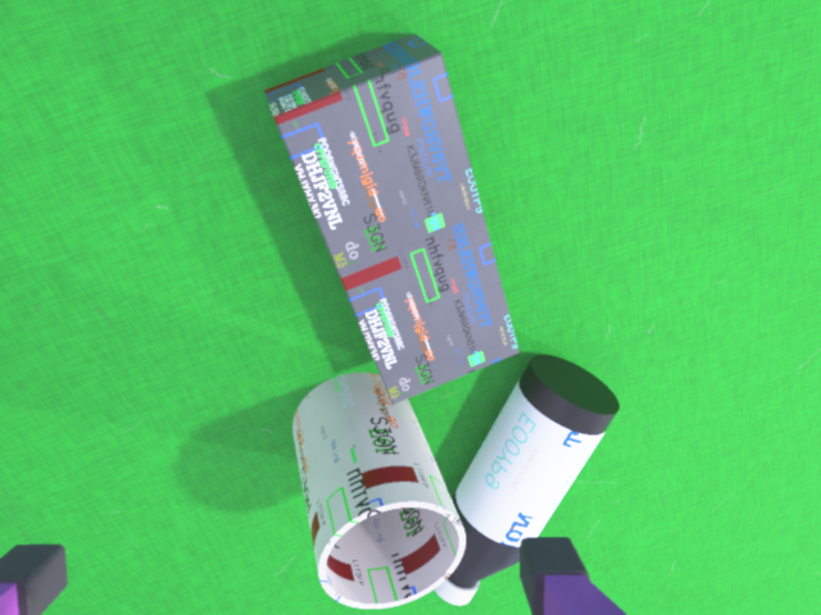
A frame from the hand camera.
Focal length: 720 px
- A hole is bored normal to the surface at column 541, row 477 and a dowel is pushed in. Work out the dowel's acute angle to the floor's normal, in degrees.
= 18
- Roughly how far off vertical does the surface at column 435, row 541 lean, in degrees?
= 0
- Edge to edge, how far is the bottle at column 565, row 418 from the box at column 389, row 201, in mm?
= 31
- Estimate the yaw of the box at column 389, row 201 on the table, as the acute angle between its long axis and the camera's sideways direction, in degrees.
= 73
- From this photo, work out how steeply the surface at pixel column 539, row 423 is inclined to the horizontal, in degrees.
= 52
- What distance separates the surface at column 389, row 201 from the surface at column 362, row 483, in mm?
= 131
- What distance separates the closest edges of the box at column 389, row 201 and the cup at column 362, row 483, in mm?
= 9
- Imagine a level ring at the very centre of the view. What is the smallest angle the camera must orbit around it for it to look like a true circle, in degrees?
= 34
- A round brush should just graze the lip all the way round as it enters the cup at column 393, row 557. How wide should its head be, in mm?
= 65
